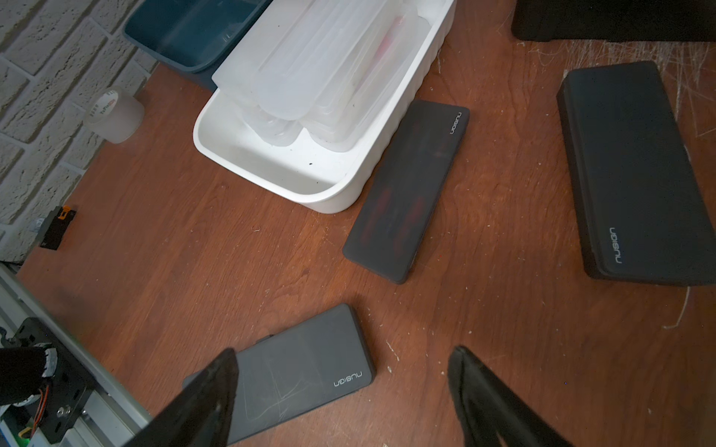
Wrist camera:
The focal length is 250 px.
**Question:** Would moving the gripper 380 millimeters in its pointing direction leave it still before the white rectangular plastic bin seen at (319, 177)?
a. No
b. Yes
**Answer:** a. No

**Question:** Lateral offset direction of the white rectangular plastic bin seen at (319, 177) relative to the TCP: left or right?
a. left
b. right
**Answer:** a. left

